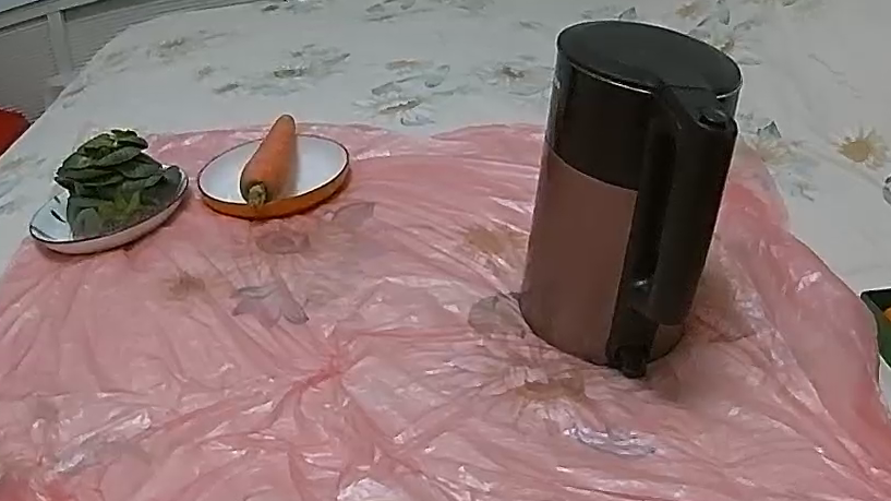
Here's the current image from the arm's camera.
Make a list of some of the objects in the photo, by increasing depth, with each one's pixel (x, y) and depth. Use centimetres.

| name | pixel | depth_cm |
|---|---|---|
| green leafy vegetable | [111, 181] | 63.4 |
| orange carrot | [269, 173] | 66.0 |
| white plate | [50, 227] | 66.8 |
| white plate | [323, 163] | 73.1 |

